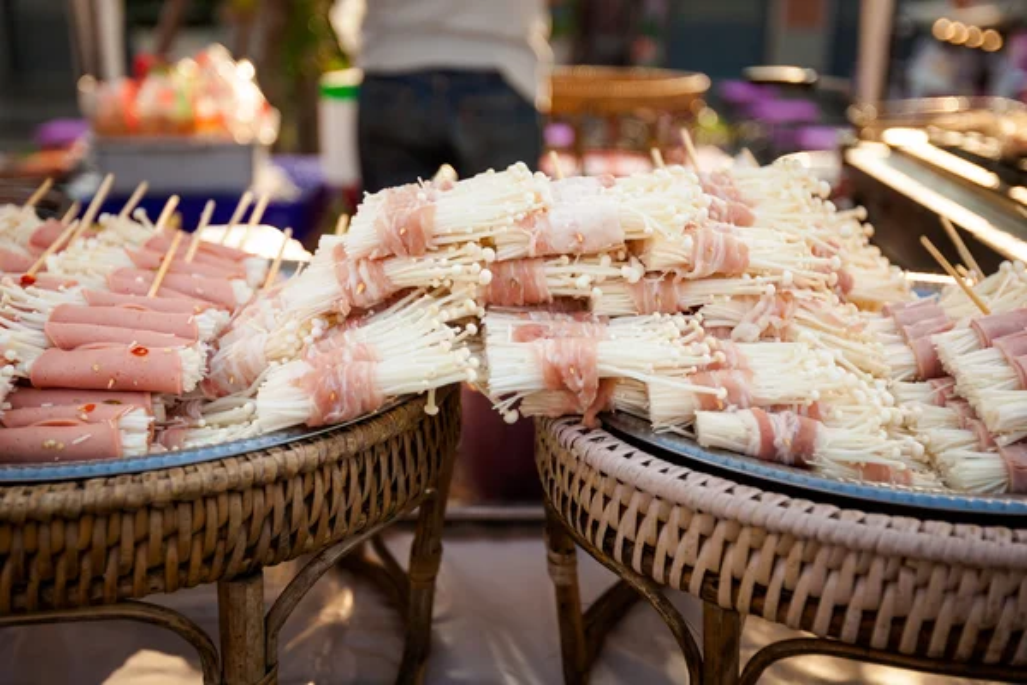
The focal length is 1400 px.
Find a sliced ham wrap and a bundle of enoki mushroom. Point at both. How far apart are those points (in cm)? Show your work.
Sliced ham wrap: at (115, 369), depth: about 78.6 cm
Bundle of enoki mushroom: at (365, 370), depth: about 78.0 cm
Gap in the image plane: about 14.1 cm
Depth gap = 78.6 - 78.0 = 0.6 cm
Total distance = sqrt(gap in the image plane^2 + depth gap^2) = sqrt(14.1^2 + 0.6^2) = 14.1 cm
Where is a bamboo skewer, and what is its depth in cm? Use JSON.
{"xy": [954, 274], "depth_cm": 87.4}
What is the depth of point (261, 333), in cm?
84.9
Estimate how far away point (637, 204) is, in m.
0.82
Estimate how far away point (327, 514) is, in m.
0.77
